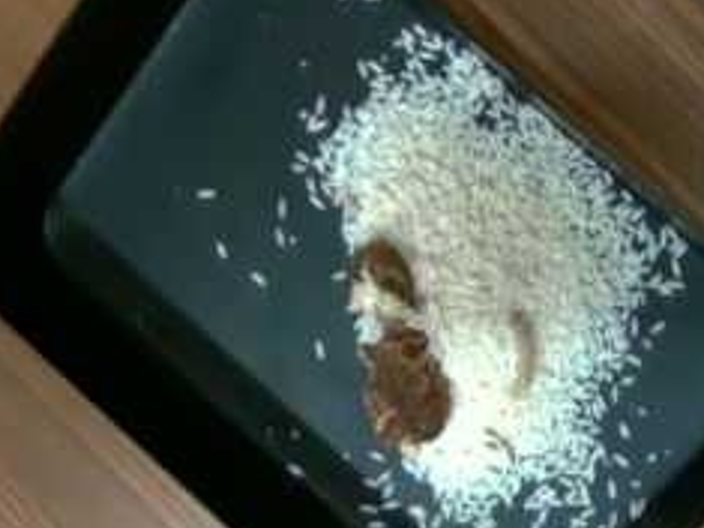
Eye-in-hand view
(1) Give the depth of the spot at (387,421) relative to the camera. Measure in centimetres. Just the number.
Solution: 35.2
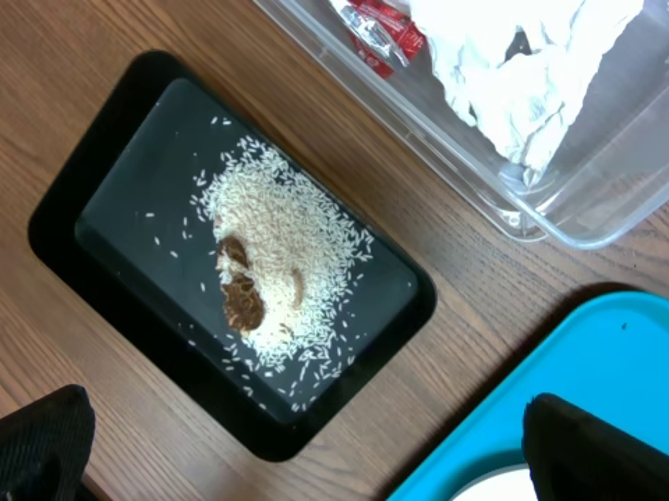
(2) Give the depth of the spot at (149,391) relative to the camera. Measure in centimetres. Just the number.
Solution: 38.1
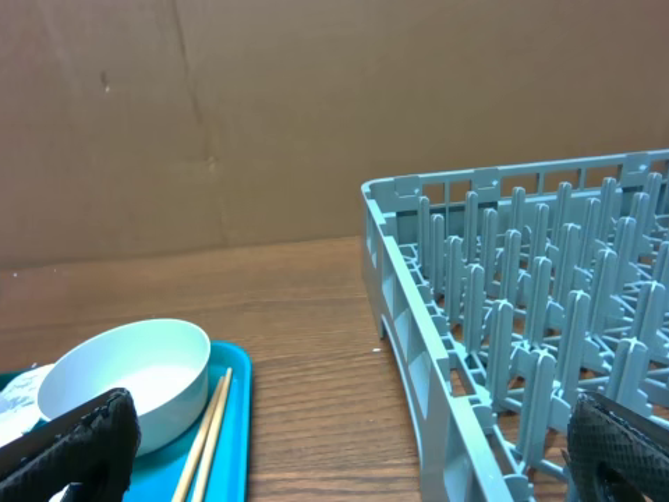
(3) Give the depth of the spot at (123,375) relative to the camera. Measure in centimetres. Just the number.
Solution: 38.1
